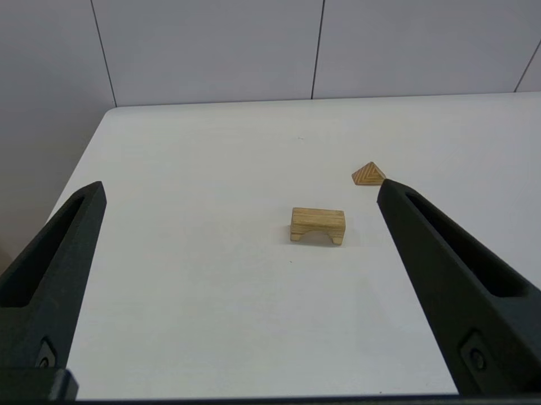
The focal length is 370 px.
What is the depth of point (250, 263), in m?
0.41
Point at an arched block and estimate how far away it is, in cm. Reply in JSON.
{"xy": [318, 224], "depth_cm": 41.4}
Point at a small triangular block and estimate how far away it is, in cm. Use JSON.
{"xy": [368, 174], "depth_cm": 50.9}
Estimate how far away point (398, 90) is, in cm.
70.5
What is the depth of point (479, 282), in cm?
7.7
